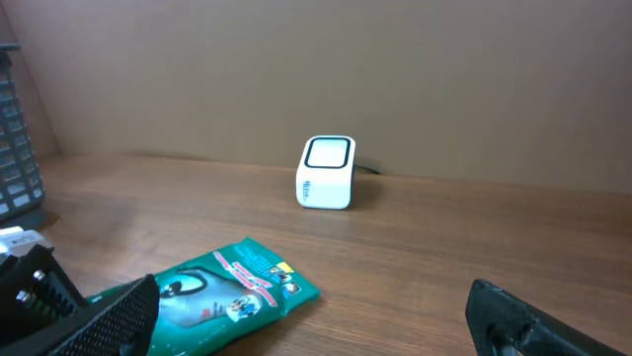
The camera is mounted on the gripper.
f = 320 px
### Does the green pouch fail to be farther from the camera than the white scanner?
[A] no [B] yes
[B] yes

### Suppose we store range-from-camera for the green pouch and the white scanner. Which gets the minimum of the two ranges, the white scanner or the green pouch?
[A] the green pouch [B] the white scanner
[A] the green pouch

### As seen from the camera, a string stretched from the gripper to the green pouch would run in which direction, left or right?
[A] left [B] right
[A] left

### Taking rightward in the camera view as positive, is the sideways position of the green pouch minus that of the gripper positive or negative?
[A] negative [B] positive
[A] negative

